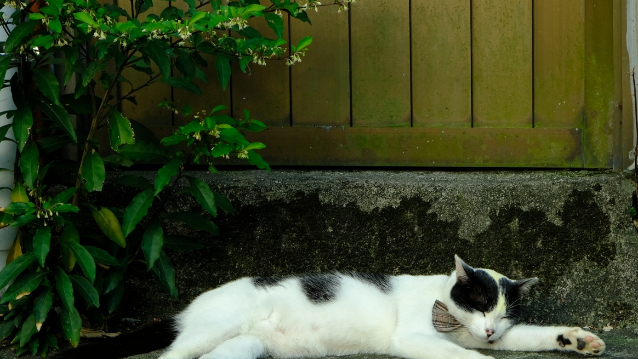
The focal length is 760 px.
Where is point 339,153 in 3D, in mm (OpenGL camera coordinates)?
(88, 112, -3243)

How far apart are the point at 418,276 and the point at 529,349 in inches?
19.2

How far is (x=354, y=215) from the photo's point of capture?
3.09 m

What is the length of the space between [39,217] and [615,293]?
2193 millimetres

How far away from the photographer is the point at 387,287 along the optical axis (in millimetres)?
2871

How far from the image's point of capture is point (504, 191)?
119 inches

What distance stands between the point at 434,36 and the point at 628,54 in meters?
0.77

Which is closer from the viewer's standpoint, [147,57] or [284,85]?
[147,57]

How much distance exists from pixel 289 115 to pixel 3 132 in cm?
115

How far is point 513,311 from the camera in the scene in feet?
8.97

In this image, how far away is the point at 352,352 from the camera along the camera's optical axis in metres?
2.83

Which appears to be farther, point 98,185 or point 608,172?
point 608,172

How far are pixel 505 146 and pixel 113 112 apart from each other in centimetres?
158

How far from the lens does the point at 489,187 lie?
9.92 ft

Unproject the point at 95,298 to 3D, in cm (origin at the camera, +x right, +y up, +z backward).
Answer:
(-78, -41, -263)

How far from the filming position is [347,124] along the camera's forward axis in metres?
3.24

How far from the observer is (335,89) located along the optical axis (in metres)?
3.23

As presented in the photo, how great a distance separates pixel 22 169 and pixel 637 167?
7.64ft

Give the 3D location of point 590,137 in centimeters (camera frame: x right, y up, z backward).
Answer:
(112, 17, -311)

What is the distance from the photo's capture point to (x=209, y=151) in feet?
8.80
